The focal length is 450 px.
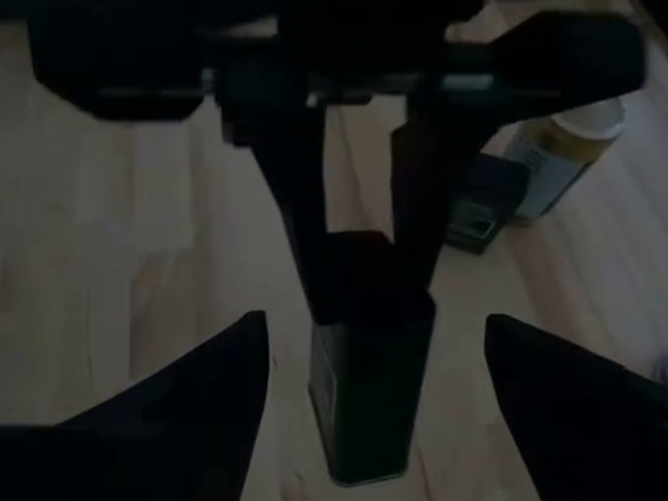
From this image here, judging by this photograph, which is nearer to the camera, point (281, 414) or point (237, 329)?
point (237, 329)

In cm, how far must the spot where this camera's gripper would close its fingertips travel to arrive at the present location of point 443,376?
22.8

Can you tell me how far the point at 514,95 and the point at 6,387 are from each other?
34.4 cm

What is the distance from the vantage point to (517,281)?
1.159 feet

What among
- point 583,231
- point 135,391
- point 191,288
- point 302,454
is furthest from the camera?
point 583,231

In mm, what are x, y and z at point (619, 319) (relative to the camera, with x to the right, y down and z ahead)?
(222, 53, 343)

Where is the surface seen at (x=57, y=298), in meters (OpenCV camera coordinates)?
(-0.200, 0.035, 0.327)

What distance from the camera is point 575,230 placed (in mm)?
378

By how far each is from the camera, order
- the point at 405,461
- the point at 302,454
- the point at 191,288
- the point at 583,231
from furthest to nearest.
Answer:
1. the point at 583,231
2. the point at 191,288
3. the point at 302,454
4. the point at 405,461

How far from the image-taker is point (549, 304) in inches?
13.62

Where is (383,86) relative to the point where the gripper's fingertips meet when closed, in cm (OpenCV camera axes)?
(0.3, -7.2, 3.6)

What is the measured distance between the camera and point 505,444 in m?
0.298

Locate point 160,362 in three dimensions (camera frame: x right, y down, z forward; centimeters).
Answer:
(-11.9, 7.7, 31.0)

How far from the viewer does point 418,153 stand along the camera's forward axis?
0.515ft

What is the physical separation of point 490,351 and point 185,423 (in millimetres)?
71

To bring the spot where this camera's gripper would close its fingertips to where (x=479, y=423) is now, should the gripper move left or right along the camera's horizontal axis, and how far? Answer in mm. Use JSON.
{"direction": "right", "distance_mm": 86}

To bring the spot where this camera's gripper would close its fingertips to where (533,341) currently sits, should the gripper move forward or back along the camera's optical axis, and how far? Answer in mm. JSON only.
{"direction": "back", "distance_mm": 23}

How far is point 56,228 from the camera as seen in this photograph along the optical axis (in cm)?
35.2

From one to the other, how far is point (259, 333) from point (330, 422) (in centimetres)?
10.1

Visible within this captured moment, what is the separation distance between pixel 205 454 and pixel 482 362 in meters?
0.289

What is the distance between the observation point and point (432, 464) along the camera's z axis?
290 millimetres

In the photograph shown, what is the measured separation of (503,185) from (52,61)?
257mm

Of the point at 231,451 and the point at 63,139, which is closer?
the point at 231,451

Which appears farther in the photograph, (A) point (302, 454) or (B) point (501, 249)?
(B) point (501, 249)

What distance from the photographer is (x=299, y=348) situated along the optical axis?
32.0 centimetres

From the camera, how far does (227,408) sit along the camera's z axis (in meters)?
0.077

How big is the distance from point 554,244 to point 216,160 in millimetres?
295
